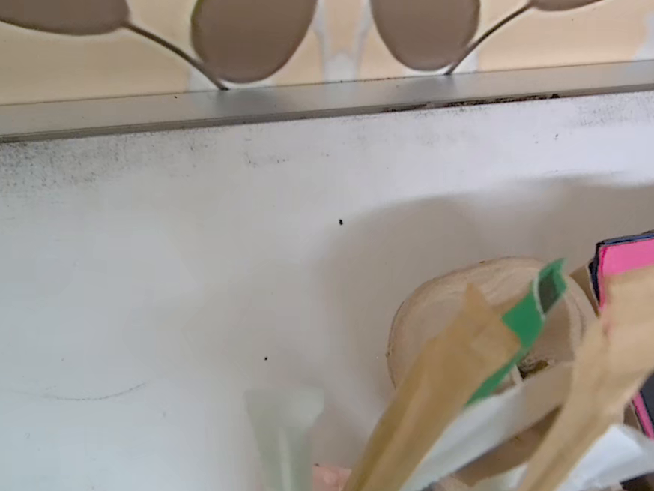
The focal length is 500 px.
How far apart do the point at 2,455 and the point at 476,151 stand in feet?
1.021

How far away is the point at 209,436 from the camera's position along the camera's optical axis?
0.893 ft

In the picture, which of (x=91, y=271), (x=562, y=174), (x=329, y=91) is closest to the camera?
(x=91, y=271)

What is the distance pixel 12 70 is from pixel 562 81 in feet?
1.182

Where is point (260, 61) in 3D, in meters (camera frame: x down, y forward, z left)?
(-0.110, 0.339, 0.039)

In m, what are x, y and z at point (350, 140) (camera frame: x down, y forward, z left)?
(-0.063, 0.330, -0.019)

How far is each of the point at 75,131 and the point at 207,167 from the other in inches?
3.30

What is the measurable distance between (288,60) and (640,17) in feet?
0.809

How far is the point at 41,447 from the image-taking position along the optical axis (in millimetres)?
272

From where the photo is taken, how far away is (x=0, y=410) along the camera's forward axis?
10.96 inches

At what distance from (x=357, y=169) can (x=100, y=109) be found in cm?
16.5

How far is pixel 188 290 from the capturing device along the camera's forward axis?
29.8 cm

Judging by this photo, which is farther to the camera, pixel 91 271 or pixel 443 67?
pixel 443 67

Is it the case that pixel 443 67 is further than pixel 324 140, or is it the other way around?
pixel 443 67

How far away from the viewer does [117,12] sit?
11.72 inches

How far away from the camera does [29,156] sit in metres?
0.326

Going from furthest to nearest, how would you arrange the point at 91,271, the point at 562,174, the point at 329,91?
the point at 329,91, the point at 562,174, the point at 91,271

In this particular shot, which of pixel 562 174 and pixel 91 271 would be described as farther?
pixel 562 174

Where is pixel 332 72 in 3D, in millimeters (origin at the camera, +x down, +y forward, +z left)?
(-110, 355, -8)

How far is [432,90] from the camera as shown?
1.176 ft

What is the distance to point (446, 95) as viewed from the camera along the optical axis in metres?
0.357

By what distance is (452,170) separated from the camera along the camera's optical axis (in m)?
0.323

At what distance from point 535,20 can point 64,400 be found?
35.4 cm
